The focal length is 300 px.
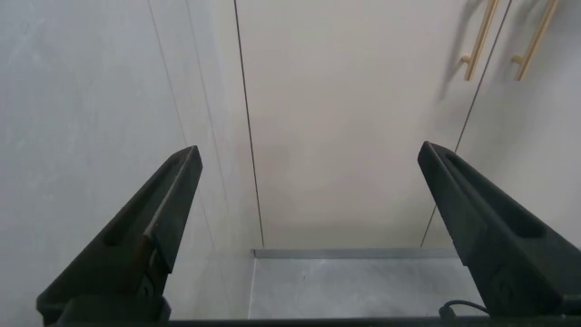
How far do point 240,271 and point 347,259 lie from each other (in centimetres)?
36.3

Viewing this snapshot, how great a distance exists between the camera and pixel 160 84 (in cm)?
24.3

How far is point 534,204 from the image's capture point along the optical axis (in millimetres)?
646

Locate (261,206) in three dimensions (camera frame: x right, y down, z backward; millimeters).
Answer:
(-66, 89, -667)

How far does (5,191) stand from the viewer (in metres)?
0.121

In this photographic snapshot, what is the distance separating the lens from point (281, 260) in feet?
2.795

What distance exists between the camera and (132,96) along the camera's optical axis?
20.5cm

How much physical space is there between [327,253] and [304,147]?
40.3cm

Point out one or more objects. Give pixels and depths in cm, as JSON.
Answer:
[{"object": "floor", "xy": [345, 291], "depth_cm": 79.4}]

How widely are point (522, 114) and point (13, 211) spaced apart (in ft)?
2.146

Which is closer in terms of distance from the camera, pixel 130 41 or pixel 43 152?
pixel 43 152

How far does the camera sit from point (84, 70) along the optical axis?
0.160 metres

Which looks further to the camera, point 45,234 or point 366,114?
point 366,114

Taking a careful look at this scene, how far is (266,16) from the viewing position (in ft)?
1.347

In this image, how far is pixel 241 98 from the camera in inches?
19.61

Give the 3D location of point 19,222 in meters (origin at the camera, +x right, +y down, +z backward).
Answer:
(-0.119, 0.024, -0.127)

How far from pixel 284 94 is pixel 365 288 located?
584mm

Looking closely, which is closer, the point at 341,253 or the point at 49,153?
the point at 49,153
